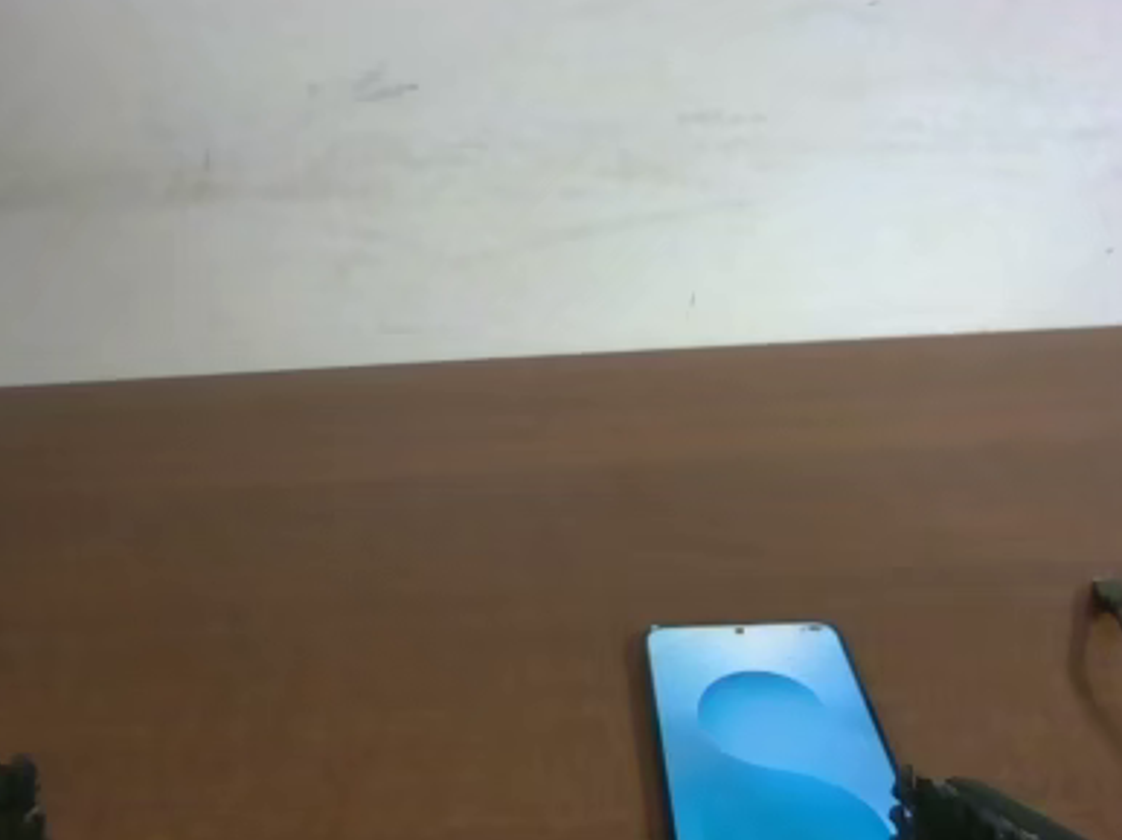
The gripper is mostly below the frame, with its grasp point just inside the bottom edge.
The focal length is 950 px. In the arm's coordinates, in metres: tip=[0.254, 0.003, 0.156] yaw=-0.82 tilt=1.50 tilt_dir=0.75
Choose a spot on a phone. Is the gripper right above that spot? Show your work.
Phone: at (774, 748)
Spot straight below the gripper: below the image
Gap right in the image ≈ 0.084 m
Gap up in the image ≈ 0.165 m
Image right, in the arm's axes = (cos(yaw), sin(yaw)) = (cos(-0.82), sin(-0.82)) = (0.682, -0.731)
Image up, in the arm's axes = (-sin(yaw), cos(yaw)) = (0.731, 0.682)
Move = gap right × image right + gap up × image up = 0.084 × (0.682, -0.731) + 0.165 × (0.731, 0.682) = (0.178, 0.051) m
New position = tip + move = (0.254, 0.003) + (0.178, 0.051) = (0.432, 0.054) m
Length of the move = √(0.178² + 0.051²) = 0.185 m
Lined up (within 0.02 m)? 0.185 ≥ 0.02, so no
